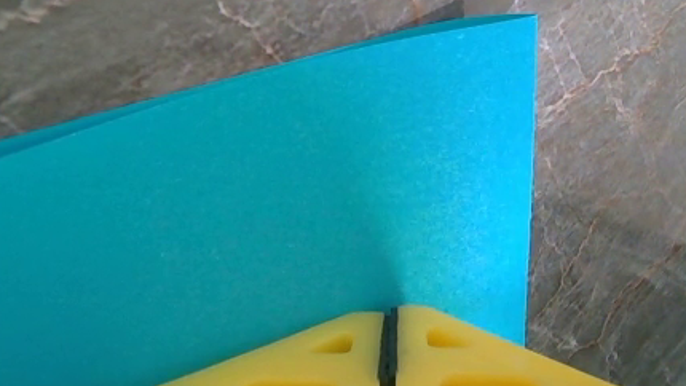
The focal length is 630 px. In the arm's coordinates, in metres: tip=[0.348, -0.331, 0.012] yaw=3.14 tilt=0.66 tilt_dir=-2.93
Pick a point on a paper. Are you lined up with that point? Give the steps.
Paper: at (227, 198)
Going straight down, the gripper lands at: (383, 336)
Offset right in the image ≈ -0.023 m
Offset up in the image ≈ 0.031 m
Image right, in the arm's axes = (cos(yaw), sin(yaw)) = (cos(3.14), sin(3.14)) = (-1.000, 0.002)
Image up, in the arm's axes = (-sin(yaw), cos(yaw)) = (-0.002, -1.000)
Move = offset right × image right + offset up × image up = -0.023 × (-1.000, 0.002) + 0.031 × (-0.002, -1.000) = (0.023, -0.031) m
New position = tip + move = (0.348, -0.331) + (0.023, -0.031) = (0.371, -0.362) m
Length of the move = √(0.023² + (-0.031)²) = 0.039 m
Lined up (within 0.02 m)? 0.039 ≥ 0.02, so no
